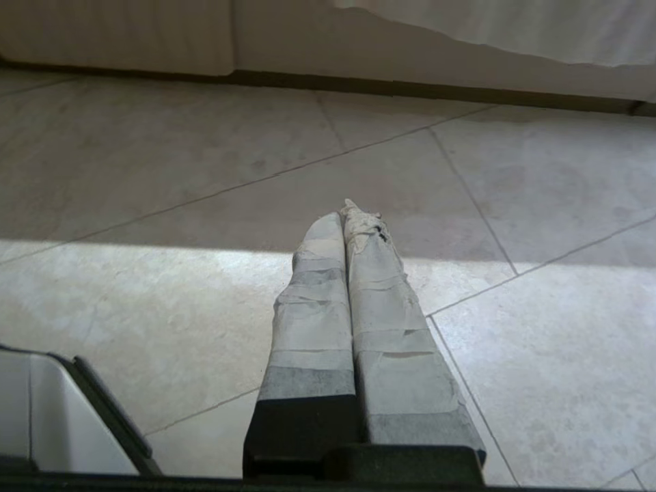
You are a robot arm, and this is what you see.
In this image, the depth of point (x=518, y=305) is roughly 79.3 cm.
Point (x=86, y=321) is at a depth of 67.1 cm.
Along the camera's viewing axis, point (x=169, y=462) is 61.1 cm out.
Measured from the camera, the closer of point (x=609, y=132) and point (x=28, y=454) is point (x=28, y=454).
